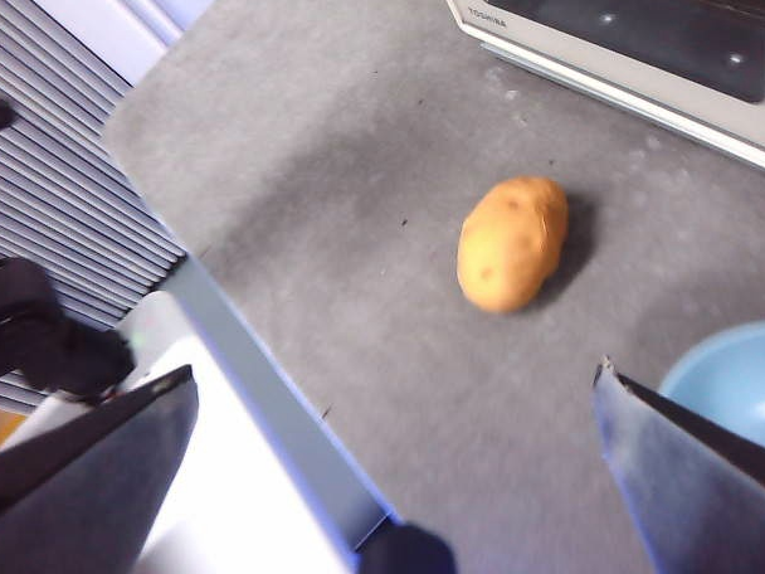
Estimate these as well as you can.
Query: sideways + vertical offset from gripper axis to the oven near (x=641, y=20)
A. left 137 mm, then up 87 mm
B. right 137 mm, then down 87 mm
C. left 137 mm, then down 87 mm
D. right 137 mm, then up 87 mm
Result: D.
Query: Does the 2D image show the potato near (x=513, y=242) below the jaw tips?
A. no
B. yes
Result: A.
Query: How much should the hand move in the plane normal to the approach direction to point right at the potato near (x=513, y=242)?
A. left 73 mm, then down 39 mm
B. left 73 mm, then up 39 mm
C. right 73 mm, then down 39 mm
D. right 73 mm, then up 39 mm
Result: C.
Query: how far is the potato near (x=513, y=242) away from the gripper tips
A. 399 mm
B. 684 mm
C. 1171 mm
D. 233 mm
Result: D.
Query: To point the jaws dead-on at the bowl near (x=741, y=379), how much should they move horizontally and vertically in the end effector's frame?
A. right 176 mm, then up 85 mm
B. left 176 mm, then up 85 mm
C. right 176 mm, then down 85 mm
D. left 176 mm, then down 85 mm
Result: C.
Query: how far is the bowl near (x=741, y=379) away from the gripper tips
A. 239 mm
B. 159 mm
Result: A.
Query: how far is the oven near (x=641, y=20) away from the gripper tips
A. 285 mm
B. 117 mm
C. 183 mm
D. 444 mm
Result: A.
